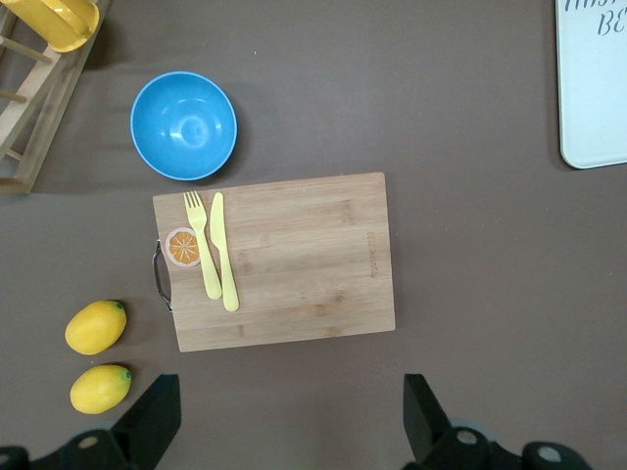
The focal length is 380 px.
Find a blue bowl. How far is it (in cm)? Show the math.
Position in the image: (183, 124)
Endpoints: (183, 71), (183, 179)
Size in the image = 179 - 71 = 108 px
Real size ≈ 13.5 cm
Depth = focal length · real size / size in the image = 380 · 13.5 / 108 = 47.5 cm
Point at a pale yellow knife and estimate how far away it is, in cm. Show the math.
Position in the image: (217, 219)
Endpoints: (213, 197), (230, 311)
Size in the image = √((230 - 213)² + (311 - 197)²) = 115 px
Real size ≈ 16.7 cm
Depth = focal length · real size / size in the image = 380 · 16.7 / 115 = 55.2 cm
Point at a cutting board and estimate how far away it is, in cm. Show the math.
Position in the image: (308, 239)
Endpoints: (169, 273), (389, 251)
Size in the image = √((389 - 169)² + (273 - 251)²) = 221 px
Real size ≈ 32.2 cm
Depth = focal length · real size / size in the image = 380 · 32.2 / 221 = 55.4 cm
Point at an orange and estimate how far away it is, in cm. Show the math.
Position in the image: (181, 245)
Endpoints: (177, 229), (185, 266)
Size in the image = √((185 - 177)² + (266 - 229)²) = 38 px
Real size ≈ 5.5 cm
Depth = focal length · real size / size in the image = 380 · 5.5 / 38 = 55.0 cm
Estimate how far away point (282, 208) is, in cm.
54.0
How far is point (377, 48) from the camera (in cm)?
52.4
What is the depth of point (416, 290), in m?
0.578
